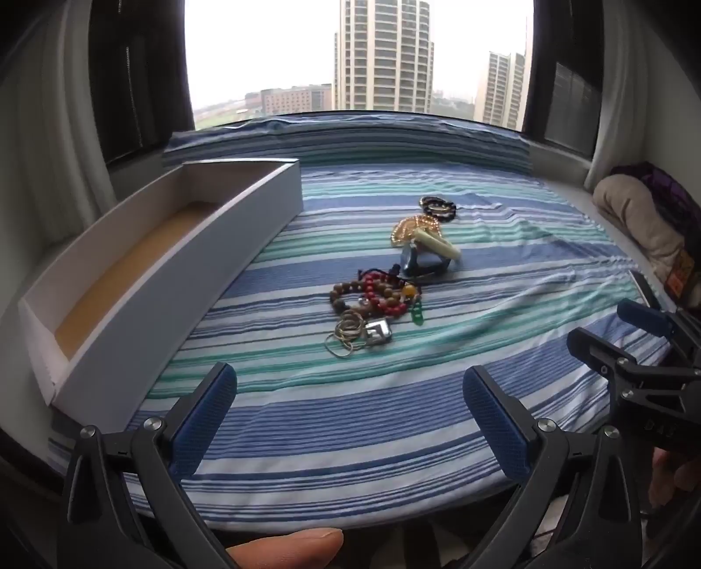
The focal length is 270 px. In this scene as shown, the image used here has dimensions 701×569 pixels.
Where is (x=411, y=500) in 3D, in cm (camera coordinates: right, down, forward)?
(5.1, 17.0, 16.4)

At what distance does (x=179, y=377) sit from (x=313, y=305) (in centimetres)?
17.8

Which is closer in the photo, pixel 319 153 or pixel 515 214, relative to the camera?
pixel 515 214

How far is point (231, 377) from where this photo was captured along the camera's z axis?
10.5cm

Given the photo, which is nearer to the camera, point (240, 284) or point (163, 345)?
point (163, 345)

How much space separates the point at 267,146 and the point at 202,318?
1.768 ft

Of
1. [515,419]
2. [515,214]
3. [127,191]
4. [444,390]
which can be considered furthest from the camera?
[127,191]

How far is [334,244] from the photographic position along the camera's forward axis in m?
0.411

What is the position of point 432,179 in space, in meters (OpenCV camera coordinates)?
(0.214, -0.279, 0.621)

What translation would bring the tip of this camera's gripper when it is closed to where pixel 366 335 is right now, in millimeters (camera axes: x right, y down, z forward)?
(20, 15, 155)

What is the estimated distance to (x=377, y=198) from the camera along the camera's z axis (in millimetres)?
525

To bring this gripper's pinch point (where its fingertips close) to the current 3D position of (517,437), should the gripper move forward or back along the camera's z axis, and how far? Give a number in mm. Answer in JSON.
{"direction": "back", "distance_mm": 68}

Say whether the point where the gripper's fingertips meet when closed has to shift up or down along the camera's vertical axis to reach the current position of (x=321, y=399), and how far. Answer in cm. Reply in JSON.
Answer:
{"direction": "down", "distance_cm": 6.7}

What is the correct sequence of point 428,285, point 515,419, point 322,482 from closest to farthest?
point 515,419
point 322,482
point 428,285

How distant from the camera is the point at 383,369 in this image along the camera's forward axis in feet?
0.845

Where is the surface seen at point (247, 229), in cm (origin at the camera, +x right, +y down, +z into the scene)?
(-13.9, -8.3, 35.1)

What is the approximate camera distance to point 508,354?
264mm

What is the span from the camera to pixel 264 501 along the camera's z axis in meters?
0.161

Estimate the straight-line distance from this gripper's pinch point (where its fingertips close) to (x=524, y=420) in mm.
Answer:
86

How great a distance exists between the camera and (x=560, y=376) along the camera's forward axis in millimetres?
233

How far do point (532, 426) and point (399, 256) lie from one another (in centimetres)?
34.1

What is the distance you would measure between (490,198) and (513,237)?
167 millimetres

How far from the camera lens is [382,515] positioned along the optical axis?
0.156m

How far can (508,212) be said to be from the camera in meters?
0.499

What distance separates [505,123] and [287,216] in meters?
1.016

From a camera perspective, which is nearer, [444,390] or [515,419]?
[515,419]

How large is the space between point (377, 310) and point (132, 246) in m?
0.505
